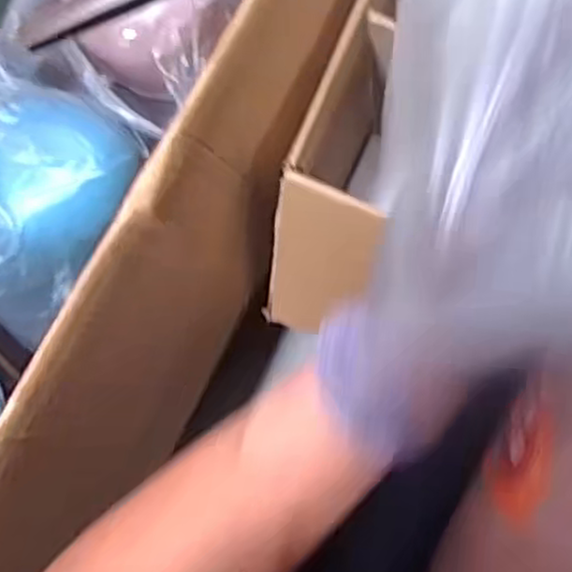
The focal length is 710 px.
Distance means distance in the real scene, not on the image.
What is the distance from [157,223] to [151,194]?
22 millimetres

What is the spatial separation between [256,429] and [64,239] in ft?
0.788

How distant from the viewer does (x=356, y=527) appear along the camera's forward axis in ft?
1.190

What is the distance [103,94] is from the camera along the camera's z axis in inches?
18.98

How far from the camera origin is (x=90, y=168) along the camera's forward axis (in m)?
0.472

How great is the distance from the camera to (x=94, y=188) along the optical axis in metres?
0.474

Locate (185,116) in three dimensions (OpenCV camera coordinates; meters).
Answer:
(-0.054, -0.103, 0.435)

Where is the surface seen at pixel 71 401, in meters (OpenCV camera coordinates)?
(-0.116, 0.062, 0.474)

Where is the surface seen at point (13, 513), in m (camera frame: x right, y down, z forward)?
(-0.144, 0.122, 0.477)

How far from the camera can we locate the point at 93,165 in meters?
0.474

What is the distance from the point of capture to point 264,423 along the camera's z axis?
0.915ft

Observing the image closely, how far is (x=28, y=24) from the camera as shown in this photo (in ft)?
1.375

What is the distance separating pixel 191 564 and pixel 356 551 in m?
0.098

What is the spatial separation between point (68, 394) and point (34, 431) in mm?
25

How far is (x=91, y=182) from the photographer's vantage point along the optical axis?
0.472 m

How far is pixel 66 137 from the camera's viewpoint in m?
0.472
